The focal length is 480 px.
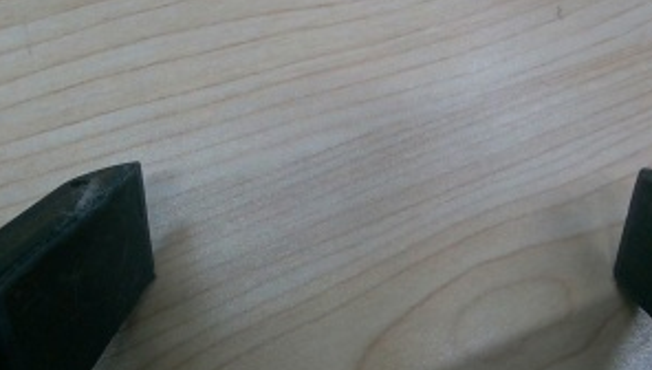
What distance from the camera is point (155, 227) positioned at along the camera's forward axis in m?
0.102

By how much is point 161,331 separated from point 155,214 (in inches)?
0.95

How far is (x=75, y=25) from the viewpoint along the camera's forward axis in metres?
0.123

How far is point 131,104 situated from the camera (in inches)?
4.46

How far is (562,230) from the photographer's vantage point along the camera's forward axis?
0.325 feet

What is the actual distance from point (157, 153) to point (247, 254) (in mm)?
32

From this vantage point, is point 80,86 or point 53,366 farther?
point 80,86

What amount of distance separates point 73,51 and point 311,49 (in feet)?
0.195

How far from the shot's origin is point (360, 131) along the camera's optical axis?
109 mm

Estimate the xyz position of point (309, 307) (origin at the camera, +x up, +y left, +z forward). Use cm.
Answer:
(-2.4, 0.3, 9.5)

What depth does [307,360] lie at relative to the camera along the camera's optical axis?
91mm

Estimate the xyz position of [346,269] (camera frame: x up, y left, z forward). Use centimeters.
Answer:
(-1.7, -0.4, 9.7)

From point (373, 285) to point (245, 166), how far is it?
0.038m

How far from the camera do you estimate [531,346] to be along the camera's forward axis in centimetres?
9.1

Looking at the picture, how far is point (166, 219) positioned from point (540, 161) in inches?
3.26

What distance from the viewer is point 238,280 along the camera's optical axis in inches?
3.82

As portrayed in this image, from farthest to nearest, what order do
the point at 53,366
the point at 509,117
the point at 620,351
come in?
the point at 509,117 → the point at 620,351 → the point at 53,366

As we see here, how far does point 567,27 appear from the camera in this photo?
0.120m

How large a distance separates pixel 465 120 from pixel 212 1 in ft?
0.238

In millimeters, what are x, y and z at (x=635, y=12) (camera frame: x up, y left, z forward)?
(46, -82, 122)

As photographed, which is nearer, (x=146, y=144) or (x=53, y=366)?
(x=53, y=366)

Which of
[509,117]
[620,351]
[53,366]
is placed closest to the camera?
[53,366]
